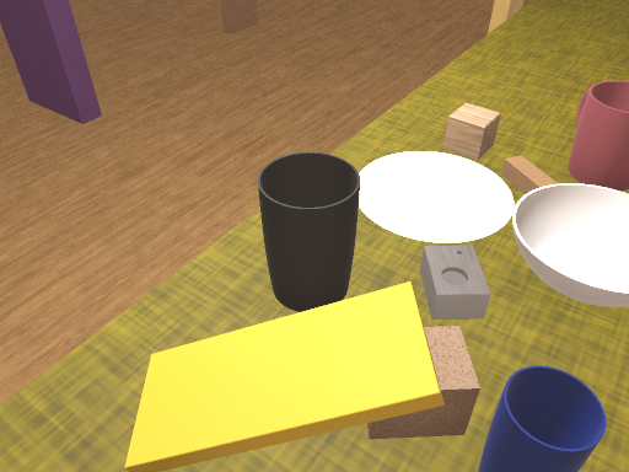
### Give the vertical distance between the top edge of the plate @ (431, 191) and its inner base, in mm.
10

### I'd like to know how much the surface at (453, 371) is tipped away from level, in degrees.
0

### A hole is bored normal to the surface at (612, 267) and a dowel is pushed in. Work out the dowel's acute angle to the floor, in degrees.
87

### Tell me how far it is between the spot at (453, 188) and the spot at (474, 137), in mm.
84

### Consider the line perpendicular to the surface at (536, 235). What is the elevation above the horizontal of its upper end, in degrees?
45

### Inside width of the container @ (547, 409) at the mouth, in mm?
51

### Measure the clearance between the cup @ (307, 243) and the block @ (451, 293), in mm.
68

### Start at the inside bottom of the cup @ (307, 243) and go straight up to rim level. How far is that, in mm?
118

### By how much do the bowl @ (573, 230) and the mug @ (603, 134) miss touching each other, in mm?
77

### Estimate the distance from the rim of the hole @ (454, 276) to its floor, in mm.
5

